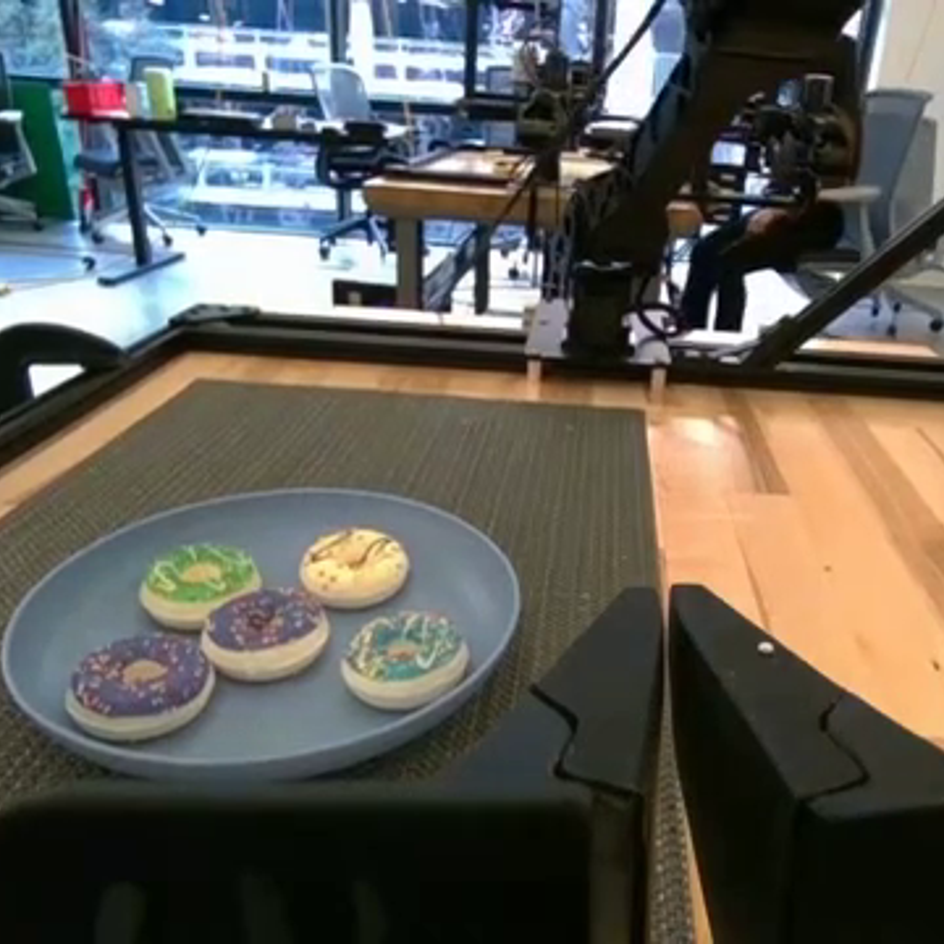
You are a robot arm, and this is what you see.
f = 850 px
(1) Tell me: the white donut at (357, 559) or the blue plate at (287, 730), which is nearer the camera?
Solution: blue plate
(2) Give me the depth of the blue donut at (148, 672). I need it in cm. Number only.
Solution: 32.6
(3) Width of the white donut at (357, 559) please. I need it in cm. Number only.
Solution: 4.9
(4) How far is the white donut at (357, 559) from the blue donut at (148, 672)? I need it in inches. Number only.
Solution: 4.1
